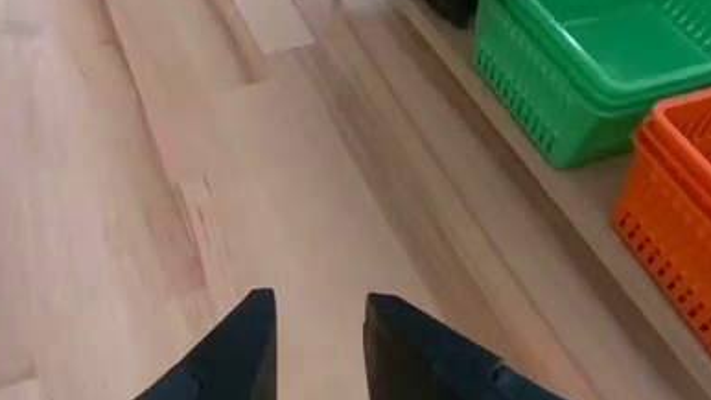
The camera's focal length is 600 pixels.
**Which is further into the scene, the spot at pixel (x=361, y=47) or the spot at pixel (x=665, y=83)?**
the spot at pixel (x=361, y=47)

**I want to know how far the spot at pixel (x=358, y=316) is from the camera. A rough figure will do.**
approximately 314 millimetres

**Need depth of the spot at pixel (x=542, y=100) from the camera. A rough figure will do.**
approximately 320 millimetres

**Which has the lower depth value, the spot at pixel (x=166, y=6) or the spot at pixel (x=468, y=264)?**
the spot at pixel (x=468, y=264)

